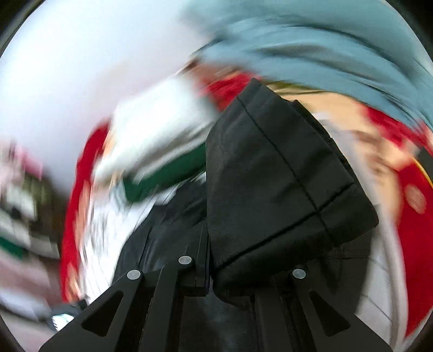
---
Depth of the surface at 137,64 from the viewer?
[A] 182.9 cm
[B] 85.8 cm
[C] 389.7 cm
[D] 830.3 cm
B
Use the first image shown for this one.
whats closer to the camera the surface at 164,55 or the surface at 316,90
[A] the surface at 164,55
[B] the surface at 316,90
B
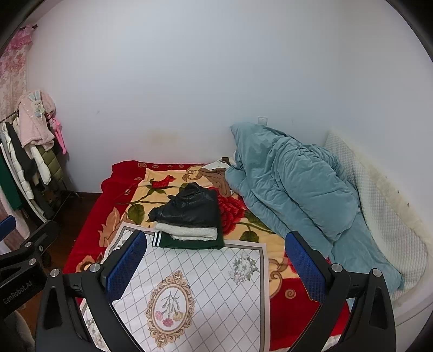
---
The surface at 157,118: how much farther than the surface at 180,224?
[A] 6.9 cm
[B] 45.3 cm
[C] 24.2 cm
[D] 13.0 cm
B
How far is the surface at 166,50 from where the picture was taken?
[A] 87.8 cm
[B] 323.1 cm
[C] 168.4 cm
A
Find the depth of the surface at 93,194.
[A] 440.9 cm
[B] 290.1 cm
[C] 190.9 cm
C
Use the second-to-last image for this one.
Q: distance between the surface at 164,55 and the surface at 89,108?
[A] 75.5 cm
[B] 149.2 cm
A
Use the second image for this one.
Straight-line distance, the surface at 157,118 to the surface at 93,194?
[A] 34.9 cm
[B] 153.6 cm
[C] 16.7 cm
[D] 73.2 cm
B
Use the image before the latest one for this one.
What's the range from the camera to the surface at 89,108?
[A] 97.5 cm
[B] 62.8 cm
A
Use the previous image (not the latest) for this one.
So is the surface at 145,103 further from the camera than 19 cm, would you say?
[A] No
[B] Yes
B
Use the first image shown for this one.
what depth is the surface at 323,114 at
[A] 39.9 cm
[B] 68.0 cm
A
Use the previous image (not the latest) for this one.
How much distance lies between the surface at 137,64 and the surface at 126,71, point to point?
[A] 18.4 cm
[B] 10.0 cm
B
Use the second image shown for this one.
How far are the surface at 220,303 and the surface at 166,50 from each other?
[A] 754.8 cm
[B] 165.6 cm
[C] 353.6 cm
B
